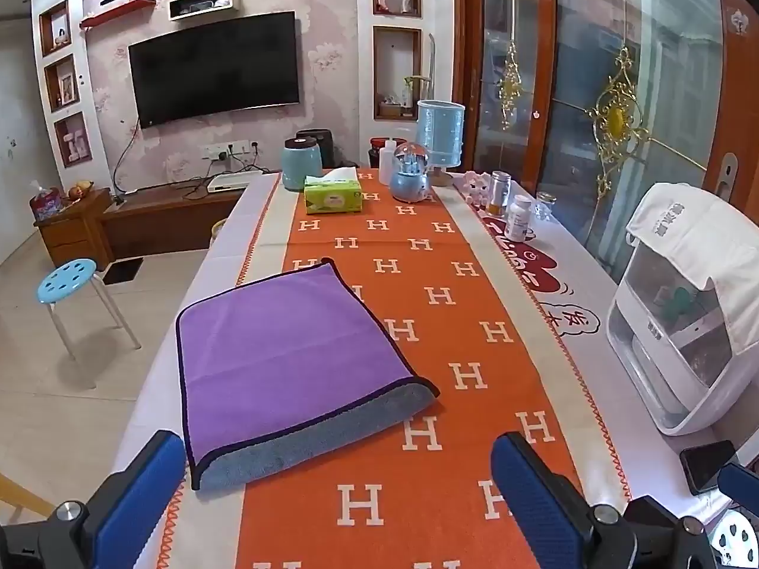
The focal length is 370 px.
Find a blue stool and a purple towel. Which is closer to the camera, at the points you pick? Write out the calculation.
Blue stool: pixel (76, 273), depth ≈ 125.7 cm
Purple towel: pixel (288, 369), depth ≈ 47.0 cm
Comparison: 47.0 < 125.7
Answer: purple towel
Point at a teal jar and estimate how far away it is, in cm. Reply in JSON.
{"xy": [301, 160], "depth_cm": 89.4}
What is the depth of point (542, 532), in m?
0.07
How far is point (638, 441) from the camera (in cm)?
34.9
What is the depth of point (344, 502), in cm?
33.8
